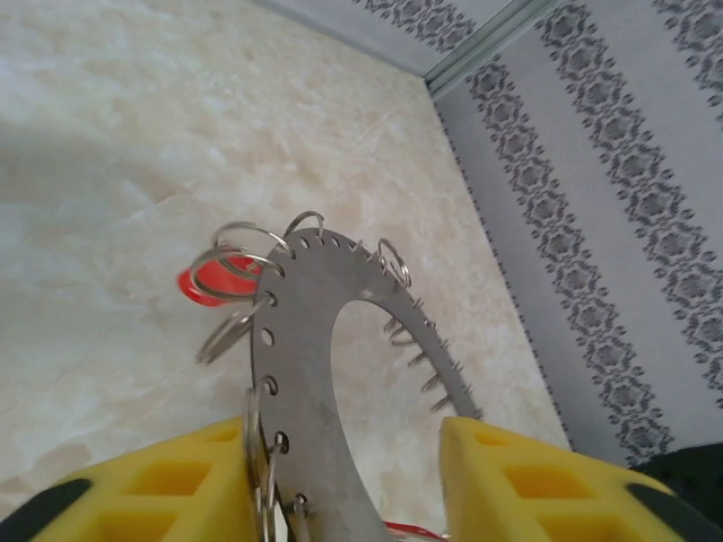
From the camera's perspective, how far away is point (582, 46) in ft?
2.14

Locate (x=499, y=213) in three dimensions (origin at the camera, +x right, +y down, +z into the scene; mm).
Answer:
(246, -102, 749)

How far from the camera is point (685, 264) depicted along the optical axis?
22.81 inches

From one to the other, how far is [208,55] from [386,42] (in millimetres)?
362

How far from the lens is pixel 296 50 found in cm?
51.8

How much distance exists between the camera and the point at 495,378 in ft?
1.79

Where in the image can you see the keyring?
[328,373]

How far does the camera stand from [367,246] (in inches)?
18.57

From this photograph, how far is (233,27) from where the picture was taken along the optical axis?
45.5 centimetres

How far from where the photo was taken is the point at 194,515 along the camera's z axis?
5.7cm

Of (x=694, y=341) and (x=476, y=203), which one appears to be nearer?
(x=694, y=341)

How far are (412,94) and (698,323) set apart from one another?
0.51m

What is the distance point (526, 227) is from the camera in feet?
2.36

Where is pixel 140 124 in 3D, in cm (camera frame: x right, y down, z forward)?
(-16.3, -11.4, 33.6)

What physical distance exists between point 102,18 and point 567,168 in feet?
2.03

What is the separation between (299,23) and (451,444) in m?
0.61

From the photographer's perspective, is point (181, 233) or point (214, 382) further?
point (181, 233)

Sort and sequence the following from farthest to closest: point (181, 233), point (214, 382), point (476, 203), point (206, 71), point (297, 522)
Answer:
point (476, 203), point (206, 71), point (181, 233), point (214, 382), point (297, 522)
